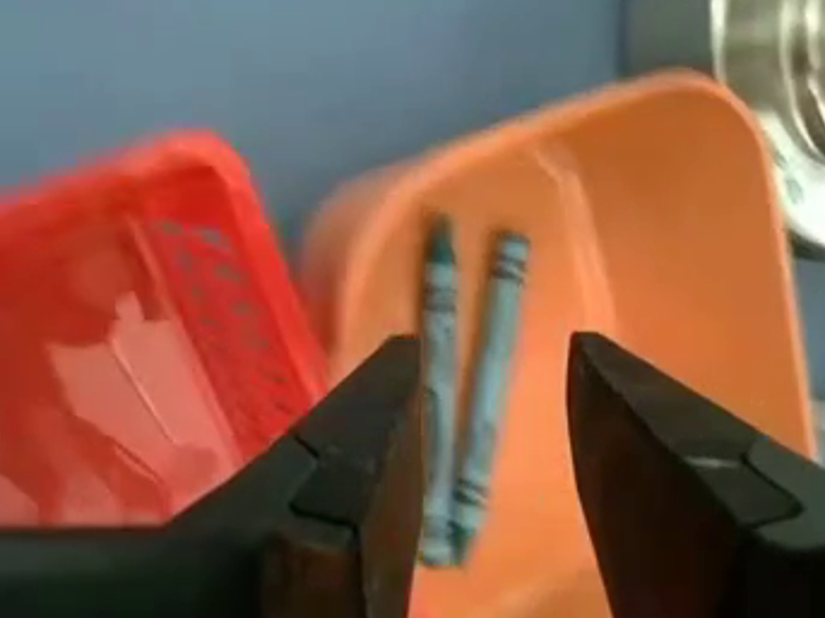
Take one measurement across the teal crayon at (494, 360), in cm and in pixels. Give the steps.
Actual size ≈ 8.8 cm
Endpoints: (462, 562), (515, 234)
Apparent size = sqrt((515 - 462)^2 + (562 - 234)^2) = 332 px
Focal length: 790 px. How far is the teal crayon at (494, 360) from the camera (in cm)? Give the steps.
Depth = focal length * actual size / apparent size = 790 * 8.8 / 332 = 20.9 cm
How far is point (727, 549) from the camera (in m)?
0.062
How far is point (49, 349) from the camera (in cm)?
16.2
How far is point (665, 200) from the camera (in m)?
0.194
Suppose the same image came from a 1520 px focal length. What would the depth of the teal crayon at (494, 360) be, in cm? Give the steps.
Depth = focal length * actual size / apparent size = 1520 * 8.8 / 332 = 40.3 cm
